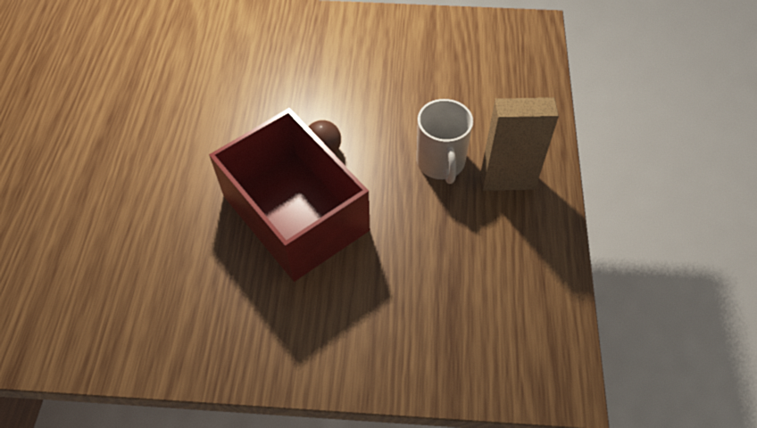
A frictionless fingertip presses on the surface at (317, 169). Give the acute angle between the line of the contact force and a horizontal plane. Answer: 1°
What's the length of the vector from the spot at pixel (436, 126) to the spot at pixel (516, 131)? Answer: 162 mm
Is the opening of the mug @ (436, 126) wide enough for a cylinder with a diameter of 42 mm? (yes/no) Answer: Yes
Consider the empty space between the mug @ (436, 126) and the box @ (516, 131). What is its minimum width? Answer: 25 mm
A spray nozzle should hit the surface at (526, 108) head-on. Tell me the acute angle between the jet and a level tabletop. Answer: 90°
